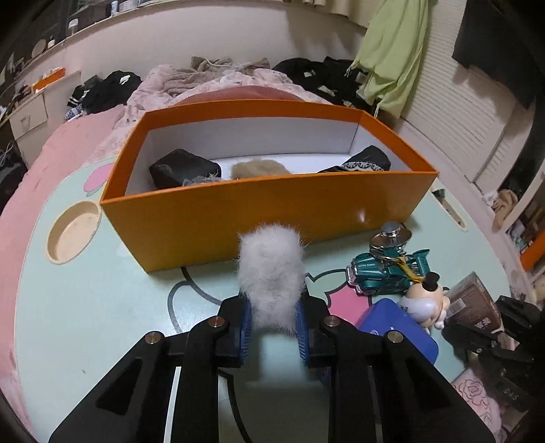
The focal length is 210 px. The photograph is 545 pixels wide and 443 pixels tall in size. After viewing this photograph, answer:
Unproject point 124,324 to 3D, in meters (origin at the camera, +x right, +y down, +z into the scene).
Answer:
(-0.091, 0.060, 0.097)

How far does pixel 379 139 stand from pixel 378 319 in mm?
184

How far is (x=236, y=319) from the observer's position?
0.08 m

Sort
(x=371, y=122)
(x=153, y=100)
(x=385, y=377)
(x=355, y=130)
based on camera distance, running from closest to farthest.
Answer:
(x=385, y=377), (x=371, y=122), (x=355, y=130), (x=153, y=100)

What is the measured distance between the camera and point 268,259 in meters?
0.10

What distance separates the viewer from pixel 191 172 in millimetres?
142

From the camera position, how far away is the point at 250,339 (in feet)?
0.35

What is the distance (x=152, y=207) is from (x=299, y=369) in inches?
4.49

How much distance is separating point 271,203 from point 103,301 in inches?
5.12

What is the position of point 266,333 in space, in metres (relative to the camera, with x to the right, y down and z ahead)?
(-0.002, 0.060, 0.111)

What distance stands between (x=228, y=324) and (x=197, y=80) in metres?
1.02

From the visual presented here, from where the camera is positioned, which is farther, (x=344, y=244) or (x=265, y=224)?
(x=344, y=244)

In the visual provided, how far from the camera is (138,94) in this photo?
641mm

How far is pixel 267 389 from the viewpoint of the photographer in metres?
0.09

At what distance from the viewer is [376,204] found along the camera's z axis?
138 mm

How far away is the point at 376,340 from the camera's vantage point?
67mm

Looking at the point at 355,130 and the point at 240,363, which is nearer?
the point at 240,363

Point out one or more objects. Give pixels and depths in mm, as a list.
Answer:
- green toy car (385, 273): 119 mm
- orange box (238, 218): 108 mm
- dark patterned cloth (364, 160): 168 mm
- black pouch (183, 167): 147 mm
- tan fur ball (258, 169): 157 mm
- white fur pompom (270, 273): 102 mm
